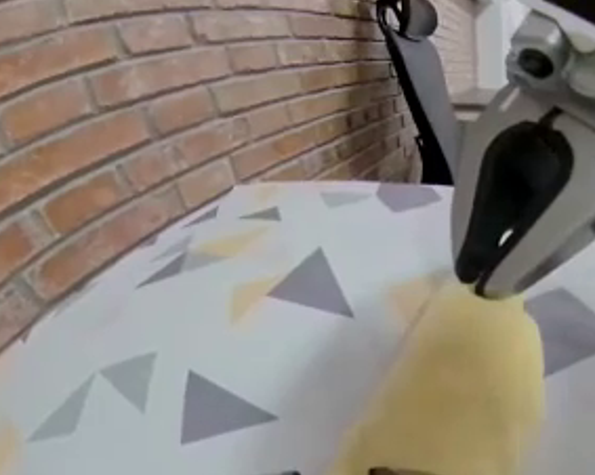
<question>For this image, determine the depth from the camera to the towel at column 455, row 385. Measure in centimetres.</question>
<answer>Roughly 10.8 cm.</answer>
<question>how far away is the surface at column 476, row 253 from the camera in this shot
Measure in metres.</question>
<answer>0.162 m, roughly.</answer>
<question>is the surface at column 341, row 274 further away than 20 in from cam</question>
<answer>No</answer>
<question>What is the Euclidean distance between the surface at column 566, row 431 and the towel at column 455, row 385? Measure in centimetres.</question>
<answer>Looks like 6.5 cm.</answer>
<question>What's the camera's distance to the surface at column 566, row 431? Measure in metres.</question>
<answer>About 0.094 m from the camera.</answer>
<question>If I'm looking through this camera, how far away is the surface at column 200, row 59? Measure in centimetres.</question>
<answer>I'd say 49.1 cm.</answer>
